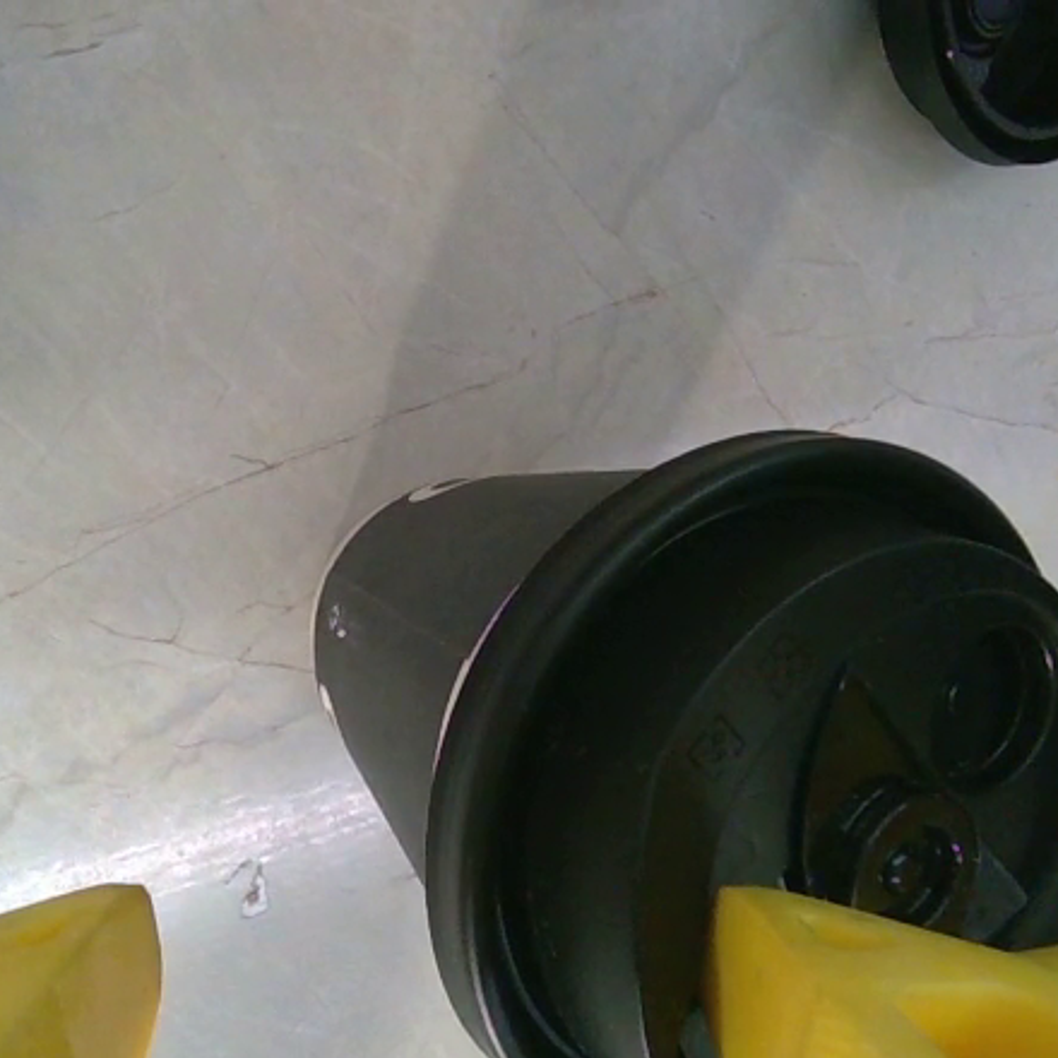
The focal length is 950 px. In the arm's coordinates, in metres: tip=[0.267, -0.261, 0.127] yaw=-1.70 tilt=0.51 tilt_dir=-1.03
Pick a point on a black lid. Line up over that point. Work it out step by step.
Black lid: pixel (1020, 82)
Spot straight below the gripper: (214, 683)
Offset right in the picture ≈ 0.199 m
Offset up in the picture ≈ 0.135 m
Picture right, in the arm's axes = (cos(yaw), sin(yaw)) = (cos(-1.70), sin(-1.70)) = (-0.129, -0.992)
Picture up, in the arm's axes = (-sin(yaw), cos(yaw)) = (0.992, -0.129)
Move = offset right × picture right + offset up × picture up = 0.199 × (-0.129, -0.992) + 0.135 × (0.992, -0.129) = (0.108, -0.215) m
New position = tip + move = (0.267, -0.261) + (0.108, -0.215) = (0.375, -0.476) m
Distance to move = √(0.108² + (-0.215)²) = 0.241 m
Already lined up (within 0.02 m)? 0.241 ≥ 0.02, so no
